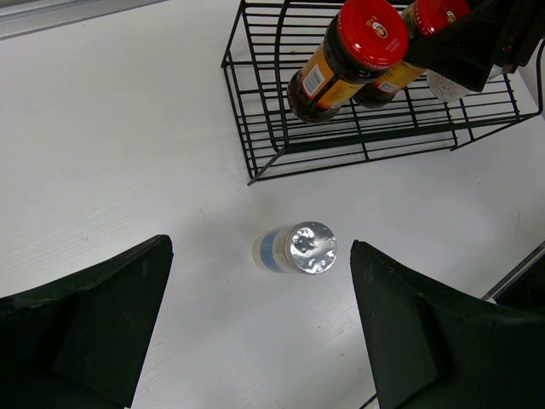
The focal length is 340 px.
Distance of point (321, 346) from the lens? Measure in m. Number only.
0.503

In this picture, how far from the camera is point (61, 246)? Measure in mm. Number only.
416

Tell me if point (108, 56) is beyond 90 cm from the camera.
No

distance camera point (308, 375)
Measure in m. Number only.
0.490

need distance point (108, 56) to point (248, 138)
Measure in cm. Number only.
22.8

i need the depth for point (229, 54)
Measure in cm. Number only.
50.1

